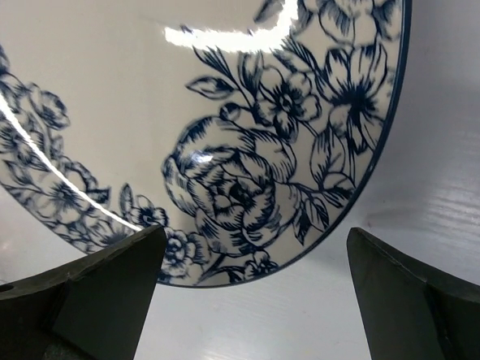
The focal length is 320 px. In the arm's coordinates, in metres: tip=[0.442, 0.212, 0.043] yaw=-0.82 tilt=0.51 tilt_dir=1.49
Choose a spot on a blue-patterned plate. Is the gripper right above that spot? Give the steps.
Blue-patterned plate: pixel (228, 122)
Spot straight below the gripper: (254, 233)
Error right in the image ~ -0.015 m
Error up in the image ~ 0.050 m
Image right, in the arm's axes = (cos(yaw), sin(yaw)) = (cos(-0.82), sin(-0.82)) = (0.682, -0.731)
Image up, in the arm's axes = (-sin(yaw), cos(yaw)) = (0.731, 0.682)
Move = error right * image right + error up * image up = -0.015 * (0.682, -0.731) + 0.050 * (0.731, 0.682) = (0.026, 0.045) m
Goal = tip + move = (0.442, 0.212) + (0.026, 0.045) = (0.468, 0.257) m
Distance to move = sqrt(0.026**2 + 0.045**2) = 0.052 m
Lined up (within 0.02 m)? 0.052 >= 0.02, so no
